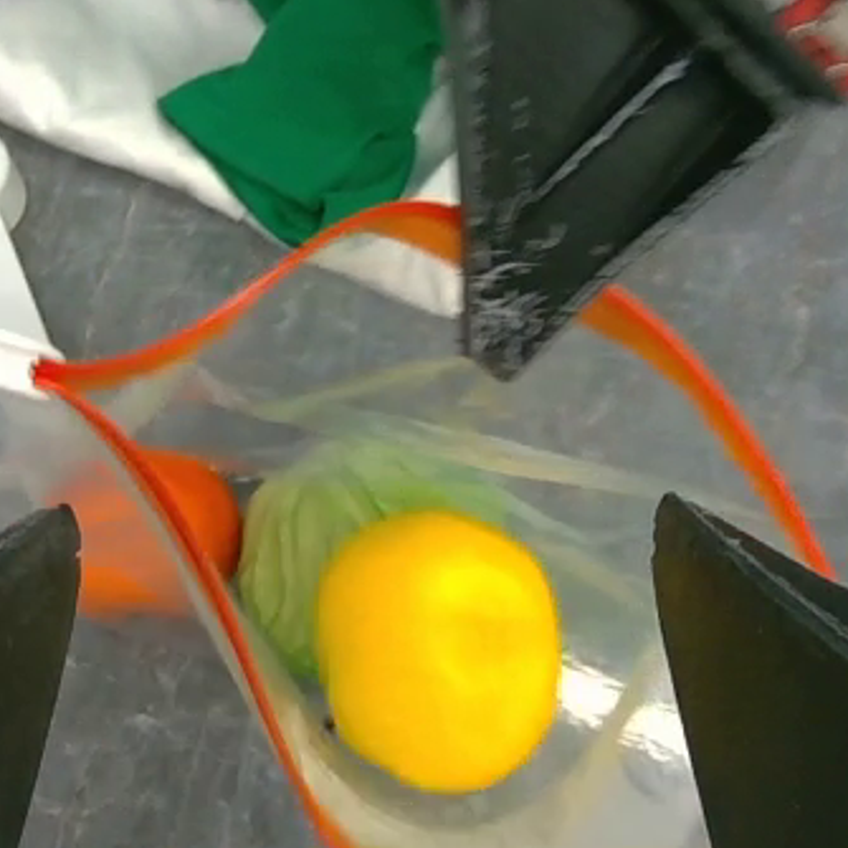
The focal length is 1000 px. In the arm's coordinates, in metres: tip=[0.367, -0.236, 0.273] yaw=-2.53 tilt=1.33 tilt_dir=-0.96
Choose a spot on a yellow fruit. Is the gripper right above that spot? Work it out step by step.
Yellow fruit: pixel (436, 646)
Spot straight below the gripper: (375, 670)
Offset right in the image ≈ 0.016 m
Offset up in the image ≈ 0.005 m
Image right, in the arm's axes = (cos(yaw), sin(yaw)) = (cos(-2.53), sin(-2.53)) = (-0.819, -0.574)
Image up, in the arm's axes = (-sin(yaw), cos(yaw)) = (0.574, -0.819)
Move = offset right × image right + offset up × image up = 0.016 × (-0.819, -0.574) + 0.005 × (0.574, -0.819) = (-0.010, -0.013) m
Goal = tip + move = (0.367, -0.236) + (-0.010, -0.013) = (0.357, -0.249) m
Length of the move = √((-0.010)² + (-0.013)²) = 0.016 m
Lined up (within 0.02 m)? 0.016 < 0.02, so yes
